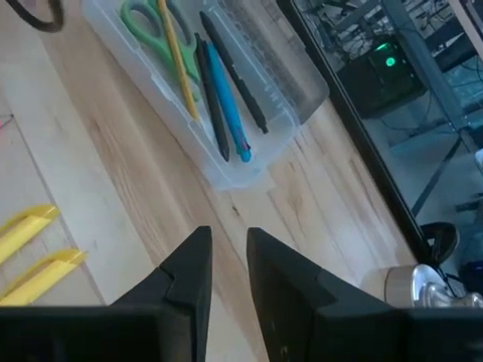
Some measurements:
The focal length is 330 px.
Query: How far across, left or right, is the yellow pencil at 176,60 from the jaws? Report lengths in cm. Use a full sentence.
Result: For the fingers to line up with the yellow pencil at 176,60, the hand should shift 3.2 centimetres to the left.
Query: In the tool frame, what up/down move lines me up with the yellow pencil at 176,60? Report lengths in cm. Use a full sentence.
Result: The TCP, moving up or down in gripper coordinates to center on the yellow pencil at 176,60, needs to go 5.6 centimetres up.
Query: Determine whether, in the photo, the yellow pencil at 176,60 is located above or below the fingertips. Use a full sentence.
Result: In the photo, the yellow pencil at 176,60 is above the fingertips.
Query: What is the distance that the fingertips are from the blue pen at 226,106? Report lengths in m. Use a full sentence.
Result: Right now, the blue pen at 226,106 is 0.240 metres from the gripper tips.
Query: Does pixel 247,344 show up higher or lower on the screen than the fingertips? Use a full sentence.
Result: In the photo, pixel 247,344 appears lower than the fingertips.
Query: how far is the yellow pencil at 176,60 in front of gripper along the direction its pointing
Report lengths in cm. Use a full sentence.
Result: The forward distance from the fingertips along the gripper's pointing direction to the yellow pencil at 176,60 is 22.9 centimetres.
